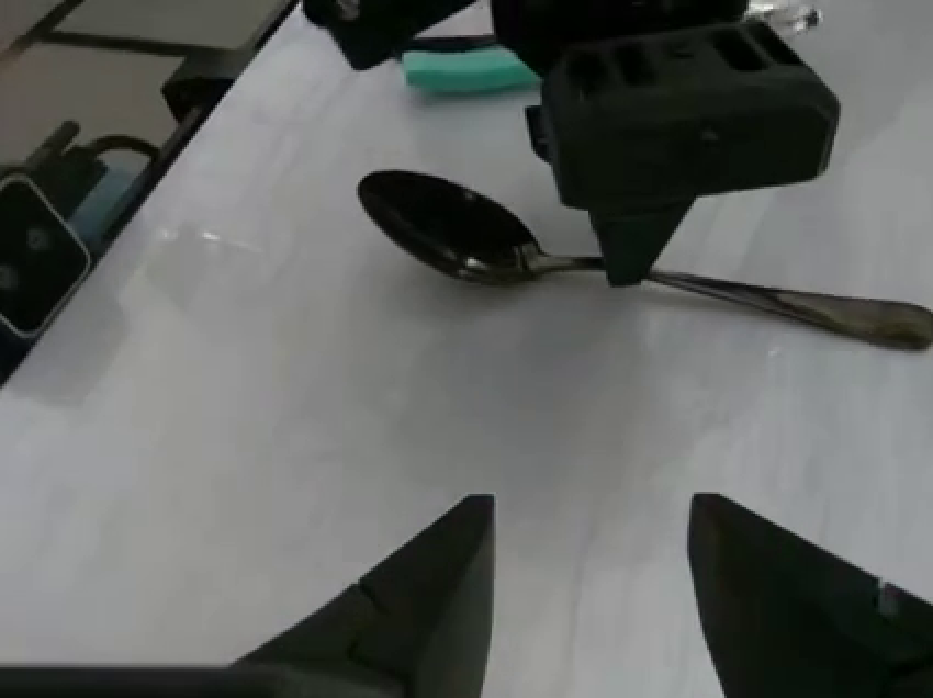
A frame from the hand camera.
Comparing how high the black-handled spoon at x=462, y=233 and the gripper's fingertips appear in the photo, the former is higher.
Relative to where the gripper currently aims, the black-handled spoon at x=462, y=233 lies 3.1 centimetres left and 2.4 centimetres up.
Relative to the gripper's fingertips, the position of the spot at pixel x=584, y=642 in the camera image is lower.
